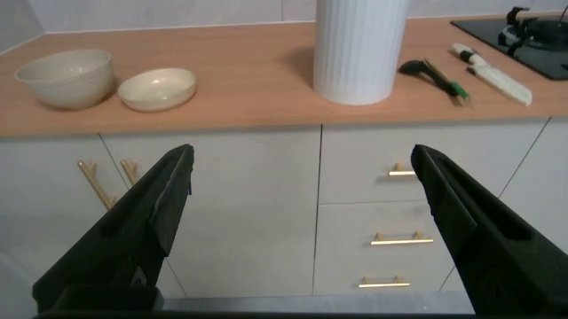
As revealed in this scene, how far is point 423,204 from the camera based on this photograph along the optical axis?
628 millimetres
